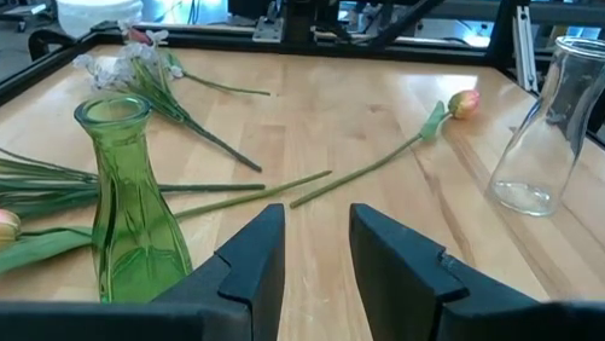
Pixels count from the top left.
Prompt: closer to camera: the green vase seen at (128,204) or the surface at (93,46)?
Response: the green vase seen at (128,204)

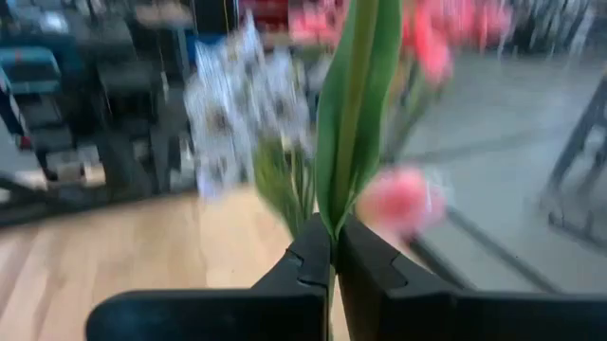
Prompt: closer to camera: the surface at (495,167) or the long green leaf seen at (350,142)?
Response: the long green leaf seen at (350,142)

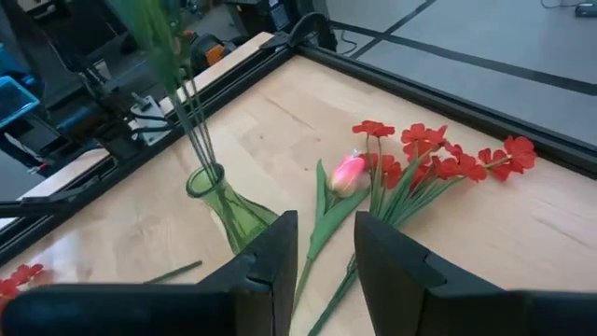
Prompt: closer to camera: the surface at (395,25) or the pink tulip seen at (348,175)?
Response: the pink tulip seen at (348,175)

